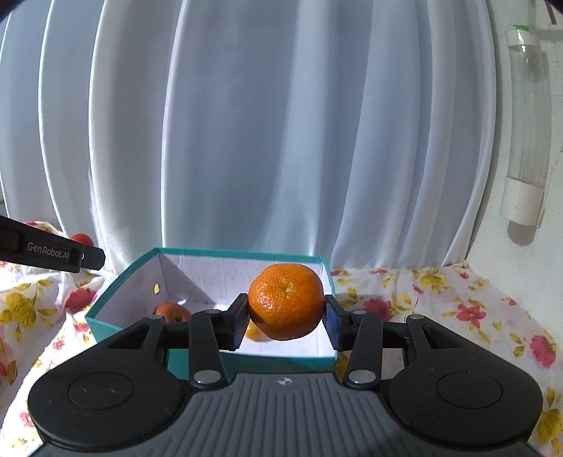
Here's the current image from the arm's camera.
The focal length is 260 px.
1. Range to the teal box? Reply in plain English.
The depth at the teal box is 430 millimetres.
2. the small orange fruit at x=286, y=295 how wide
Reply in plain English.
The real-world width of the small orange fruit at x=286, y=295 is close to 37 millimetres.
3. Please report the distance between the lens and the small orange fruit at x=286, y=295. Reply in plain English.
The camera sees the small orange fruit at x=286, y=295 at a depth of 121 millimetres.
4. how far is the floral cloth at x=452, y=295 from the teal box at x=200, y=280 in real life
Reply in plain English.
distance from the teal box at x=200, y=280 to the floral cloth at x=452, y=295 is roughly 507 millimetres
